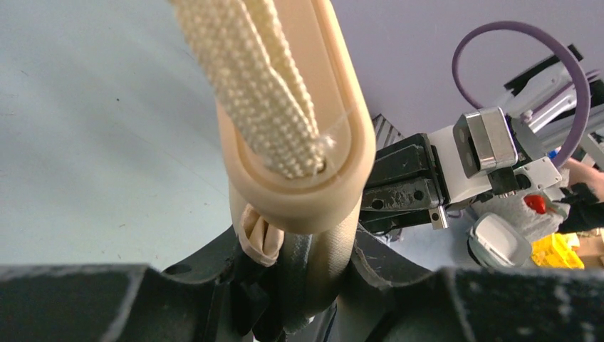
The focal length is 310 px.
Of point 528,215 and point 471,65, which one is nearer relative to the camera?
point 471,65

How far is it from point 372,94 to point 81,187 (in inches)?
26.14

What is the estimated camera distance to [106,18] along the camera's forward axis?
0.489m

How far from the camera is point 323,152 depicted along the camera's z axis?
0.230ft

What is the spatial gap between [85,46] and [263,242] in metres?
0.518

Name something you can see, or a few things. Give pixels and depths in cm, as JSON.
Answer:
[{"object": "handle", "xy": [298, 192], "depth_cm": 6.9}]

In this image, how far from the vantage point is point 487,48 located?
2.147 ft

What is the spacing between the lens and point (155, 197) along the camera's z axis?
1.331 feet

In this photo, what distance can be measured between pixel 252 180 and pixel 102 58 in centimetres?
51.1

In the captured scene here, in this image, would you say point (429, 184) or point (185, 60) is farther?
point (185, 60)

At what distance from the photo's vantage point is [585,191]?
2.695 ft

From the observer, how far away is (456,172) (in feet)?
0.789

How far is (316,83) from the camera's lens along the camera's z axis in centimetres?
7.3

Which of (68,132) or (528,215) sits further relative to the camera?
(528,215)

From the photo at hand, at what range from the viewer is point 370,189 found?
262mm

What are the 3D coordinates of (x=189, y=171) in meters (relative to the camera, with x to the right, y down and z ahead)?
(-0.170, 0.000, 0.451)

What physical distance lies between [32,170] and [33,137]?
0.142 ft

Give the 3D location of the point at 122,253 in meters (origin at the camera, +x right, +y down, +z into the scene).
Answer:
(-0.213, 0.096, 0.355)
